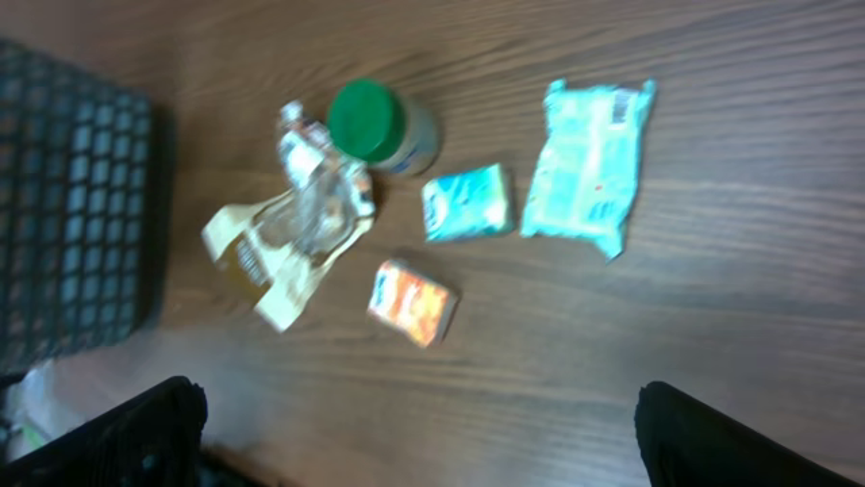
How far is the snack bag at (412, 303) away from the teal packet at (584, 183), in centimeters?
about 17.3 cm
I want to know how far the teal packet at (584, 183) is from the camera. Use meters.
about 0.323 m
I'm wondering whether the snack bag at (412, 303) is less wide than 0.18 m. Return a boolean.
true
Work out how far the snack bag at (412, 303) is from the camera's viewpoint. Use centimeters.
about 38.5 cm
